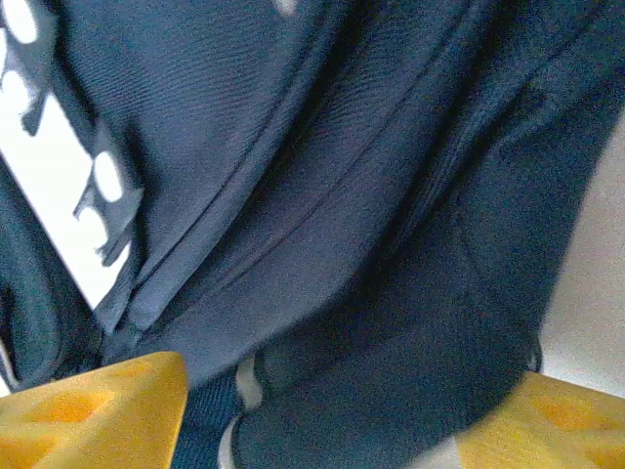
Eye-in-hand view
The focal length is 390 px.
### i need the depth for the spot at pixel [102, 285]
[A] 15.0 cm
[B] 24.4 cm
A

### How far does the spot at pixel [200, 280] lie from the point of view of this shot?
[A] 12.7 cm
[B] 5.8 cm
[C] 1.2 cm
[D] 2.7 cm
A

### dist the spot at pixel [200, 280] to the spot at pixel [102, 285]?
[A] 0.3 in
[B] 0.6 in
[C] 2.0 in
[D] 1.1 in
C

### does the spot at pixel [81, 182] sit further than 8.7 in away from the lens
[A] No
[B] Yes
A

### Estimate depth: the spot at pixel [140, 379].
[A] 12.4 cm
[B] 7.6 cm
B

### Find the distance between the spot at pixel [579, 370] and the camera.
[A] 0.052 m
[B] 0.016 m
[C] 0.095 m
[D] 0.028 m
C

